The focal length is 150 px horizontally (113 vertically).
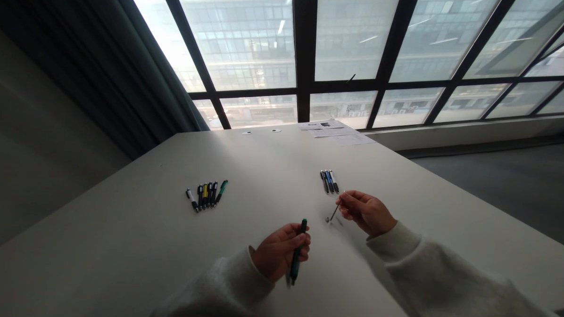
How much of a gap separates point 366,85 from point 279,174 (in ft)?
5.244

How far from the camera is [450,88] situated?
1.498 meters

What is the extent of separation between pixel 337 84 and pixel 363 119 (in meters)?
0.624

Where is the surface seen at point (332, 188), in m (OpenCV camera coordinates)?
(0.164, 0.130, 0.458)

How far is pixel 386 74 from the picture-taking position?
132.8 cm

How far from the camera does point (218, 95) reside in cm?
136.8

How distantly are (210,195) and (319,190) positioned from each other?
346 millimetres

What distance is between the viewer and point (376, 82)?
4.472 ft

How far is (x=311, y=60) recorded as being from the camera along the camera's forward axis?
1191 millimetres

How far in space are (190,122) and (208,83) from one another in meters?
0.448

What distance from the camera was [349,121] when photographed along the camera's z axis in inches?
68.00

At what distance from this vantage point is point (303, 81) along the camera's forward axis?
1277 mm

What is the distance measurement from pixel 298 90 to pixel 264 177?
1.240 meters

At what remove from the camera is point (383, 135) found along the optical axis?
168.6 centimetres

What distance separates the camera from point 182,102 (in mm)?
1225

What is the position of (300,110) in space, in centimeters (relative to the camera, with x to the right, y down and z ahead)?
(19.8, -63.9, 148.1)

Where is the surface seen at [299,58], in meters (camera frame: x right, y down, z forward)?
(0.144, -1.064, 1.174)
